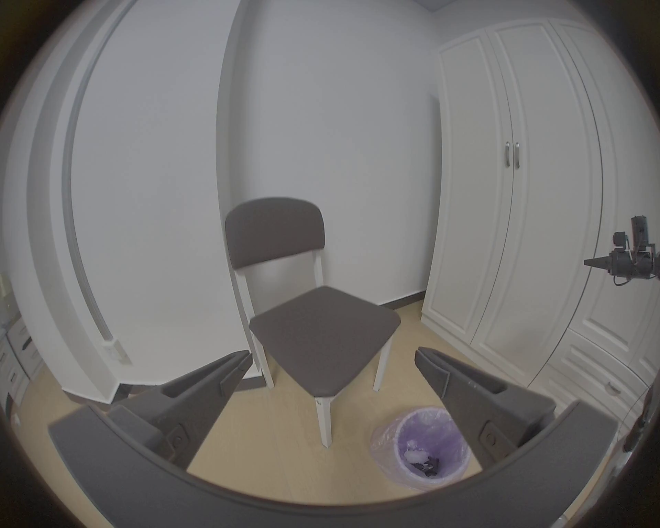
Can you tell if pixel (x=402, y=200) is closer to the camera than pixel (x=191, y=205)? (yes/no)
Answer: No
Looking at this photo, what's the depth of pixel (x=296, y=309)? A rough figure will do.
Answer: About 60 cm
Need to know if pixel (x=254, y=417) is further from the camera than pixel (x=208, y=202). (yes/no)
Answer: Yes
